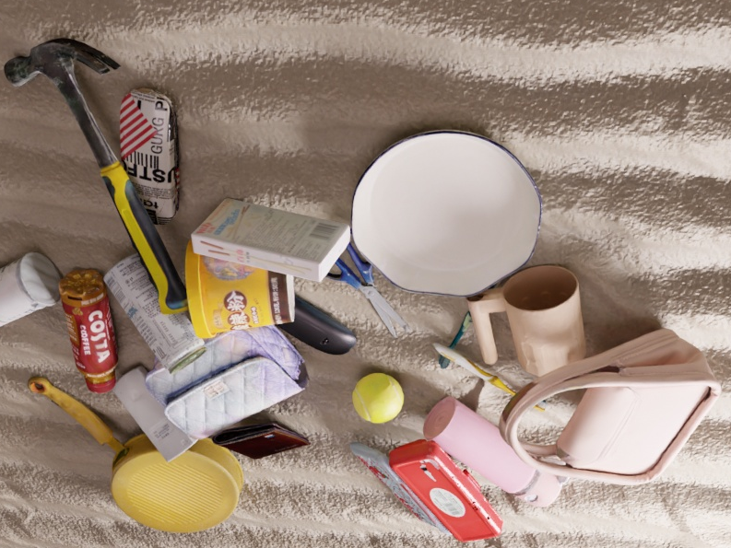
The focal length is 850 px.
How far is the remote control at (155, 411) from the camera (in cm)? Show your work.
Opposite edges: (124, 373), (182, 453)
Physical size parallel to the image plane ≈ 13.7 cm
Apparent size = √((182 - 124)² + (453 - 373)²) = 99 px
Depth = focal length · physical size / apparent size = 850 · 13.7 / 99 = 117.6 cm
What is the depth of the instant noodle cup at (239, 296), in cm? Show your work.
Opposite edges: (186, 291), (294, 291)
Physical size parallel to the image plane ≈ 12.7 cm
Apparent size = 294 - 186 = 108 px
Depth = focal length · physical size / apparent size = 850 · 12.7 / 108 = 100.0 cm
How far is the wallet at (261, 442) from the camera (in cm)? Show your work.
Opposite edges: (218, 445), (302, 435)
Physical size parallel to the image plane ≈ 11.7 cm
Apparent size = √((302 - 218)² + (445 - 435)²) = 85 px
Depth = focal length · physical size / apparent size = 850 · 11.7 / 85 = 117.0 cm
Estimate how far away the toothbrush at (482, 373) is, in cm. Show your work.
Opposite edges: (434, 348), (545, 409)
Physical size parallel to the image plane ≈ 15.9 cm
Apparent size = √((545 - 434)² + (409 - 348)²) = 127 px
Depth = focal length · physical size / apparent size = 850 · 15.9 / 127 = 106.4 cm
